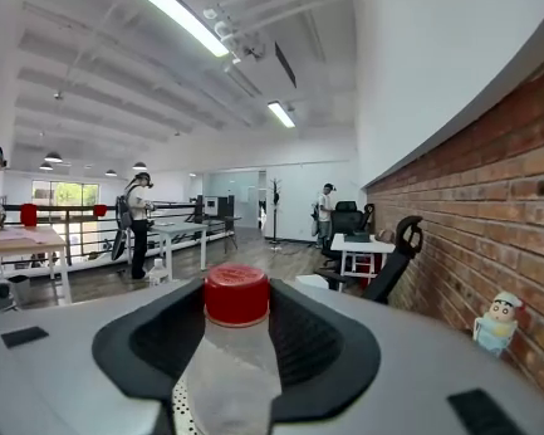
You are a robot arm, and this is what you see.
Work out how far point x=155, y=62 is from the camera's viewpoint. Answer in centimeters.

207.4

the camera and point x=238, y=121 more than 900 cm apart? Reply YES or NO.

NO

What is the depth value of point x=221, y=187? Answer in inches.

221.6

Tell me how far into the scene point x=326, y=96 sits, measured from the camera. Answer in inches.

127.2

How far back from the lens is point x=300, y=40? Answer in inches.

73.4

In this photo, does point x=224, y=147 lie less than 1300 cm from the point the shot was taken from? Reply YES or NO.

YES

